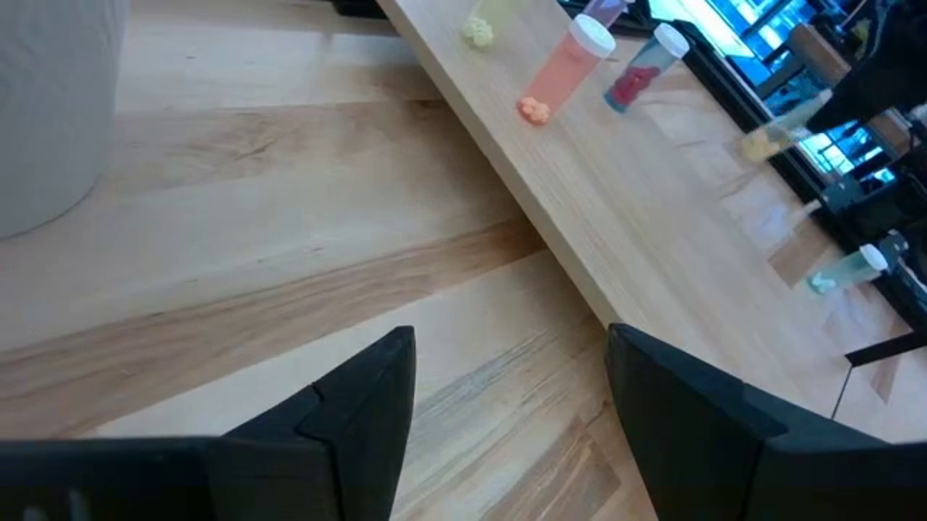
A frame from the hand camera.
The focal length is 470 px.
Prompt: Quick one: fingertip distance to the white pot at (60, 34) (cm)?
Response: Approx. 15.0 cm.

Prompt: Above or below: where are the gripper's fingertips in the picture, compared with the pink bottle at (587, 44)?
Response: Below.

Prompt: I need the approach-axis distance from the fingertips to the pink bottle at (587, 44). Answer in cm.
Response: Approx. 17.9 cm.

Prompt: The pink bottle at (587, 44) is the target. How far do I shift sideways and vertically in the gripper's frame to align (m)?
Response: Right by 0.053 m, up by 0.081 m.

